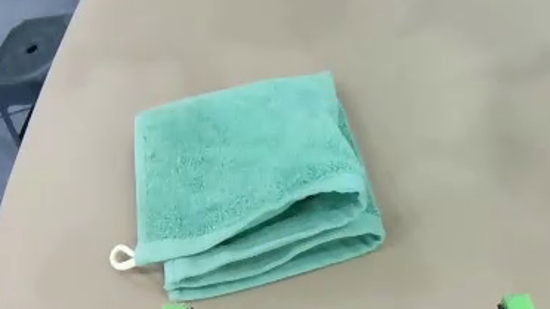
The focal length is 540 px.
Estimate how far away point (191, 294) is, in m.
0.37
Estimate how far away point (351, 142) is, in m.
0.44
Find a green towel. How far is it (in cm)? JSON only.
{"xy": [253, 188], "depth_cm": 39.8}
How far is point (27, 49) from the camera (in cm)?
125.6
